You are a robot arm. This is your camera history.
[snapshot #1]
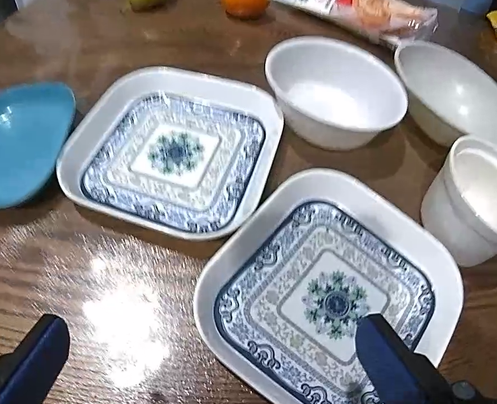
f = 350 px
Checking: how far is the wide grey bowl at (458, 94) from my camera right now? 12.6 inches
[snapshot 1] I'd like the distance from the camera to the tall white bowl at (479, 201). 9.5 inches
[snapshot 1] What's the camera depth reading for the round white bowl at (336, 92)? 12.1 inches
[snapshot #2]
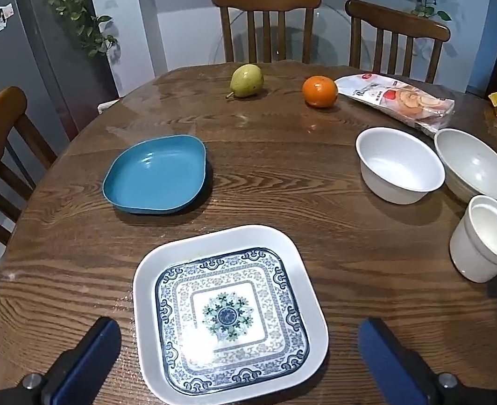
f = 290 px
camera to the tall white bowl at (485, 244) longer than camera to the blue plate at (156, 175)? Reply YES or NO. NO
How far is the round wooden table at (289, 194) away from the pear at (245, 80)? 9.5 inches
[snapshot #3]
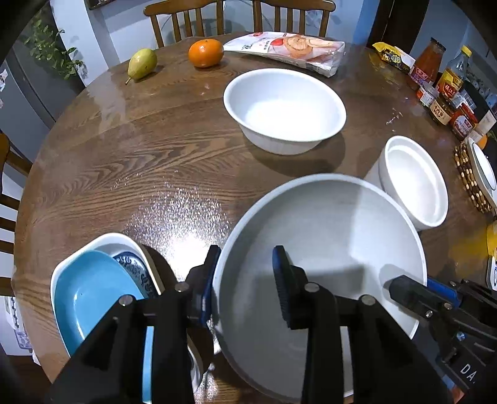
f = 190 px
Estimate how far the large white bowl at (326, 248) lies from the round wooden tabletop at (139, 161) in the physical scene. 7.9 inches
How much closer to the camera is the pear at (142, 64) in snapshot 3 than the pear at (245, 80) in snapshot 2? 8.9 inches
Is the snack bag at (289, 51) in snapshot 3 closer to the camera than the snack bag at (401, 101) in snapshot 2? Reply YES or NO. YES
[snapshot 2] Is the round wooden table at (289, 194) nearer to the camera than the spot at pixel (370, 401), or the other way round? the spot at pixel (370, 401)
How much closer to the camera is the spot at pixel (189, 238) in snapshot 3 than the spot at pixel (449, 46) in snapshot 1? 11.5 inches
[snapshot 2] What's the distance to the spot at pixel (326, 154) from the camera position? 14.5 inches
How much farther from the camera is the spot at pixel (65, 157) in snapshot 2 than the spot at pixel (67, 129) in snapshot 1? 6.8 inches
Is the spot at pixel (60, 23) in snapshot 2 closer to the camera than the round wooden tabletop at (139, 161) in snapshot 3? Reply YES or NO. NO
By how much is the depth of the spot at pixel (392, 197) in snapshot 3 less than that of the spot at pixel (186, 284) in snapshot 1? 3.7 inches
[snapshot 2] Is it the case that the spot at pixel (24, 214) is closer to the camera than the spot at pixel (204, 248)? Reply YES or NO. NO
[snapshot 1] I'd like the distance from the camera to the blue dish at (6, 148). 9.5 inches
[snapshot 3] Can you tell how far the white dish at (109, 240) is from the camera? 4.7 inches
